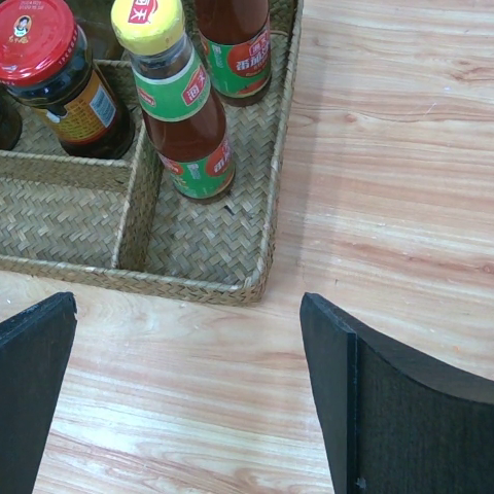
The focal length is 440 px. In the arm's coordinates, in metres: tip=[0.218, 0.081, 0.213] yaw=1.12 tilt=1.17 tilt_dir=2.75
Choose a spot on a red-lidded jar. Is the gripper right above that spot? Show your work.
Red-lidded jar: pixel (33, 46)
Going straight down, the gripper lands at: (234, 345)
Error right in the image ≈ -0.107 m
Error up in the image ≈ 0.169 m
Image right, in the arm's axes = (cos(yaw), sin(yaw)) = (cos(1.12), sin(1.12)) = (0.436, 0.900)
Image up, in the arm's axes = (-sin(yaw), cos(yaw)) = (-0.900, 0.436)
Move = error right * image right + error up * image up = -0.107 * (0.436, 0.900) + 0.169 * (-0.900, 0.436) = (-0.199, -0.023) m
Target = tip + move = (0.218, 0.081) + (-0.199, -0.023) = (0.019, 0.058) m
Distance to move = sqrt((-0.199)^2 + (-0.023)^2) = 0.200 m
Lined up (within 0.02 m)? 0.200 >= 0.02, so no
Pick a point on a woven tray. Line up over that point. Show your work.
Woven tray: pixel (36, 211)
Going straight down, the gripper lands at: (234, 345)
Error right in the image ≈ -0.174 m
Error up in the image ≈ 0.119 m
Image right, in the arm's axes = (cos(yaw), sin(yaw)) = (cos(1.12), sin(1.12)) = (0.436, 0.900)
Image up, in the arm's axes = (-sin(yaw), cos(yaw)) = (-0.900, 0.436)
Move = error right * image right + error up * image up = -0.174 * (0.436, 0.900) + 0.119 * (-0.900, 0.436) = (-0.183, -0.105) m
Target = tip + move = (0.218, 0.081) + (-0.183, -0.105) = (0.035, -0.024) m
Distance to move = sqrt((-0.183)^2 + (-0.105)^2) = 0.211 m
Lined up before the move (within 0.02 m)? 0.211 >= 0.02, so no
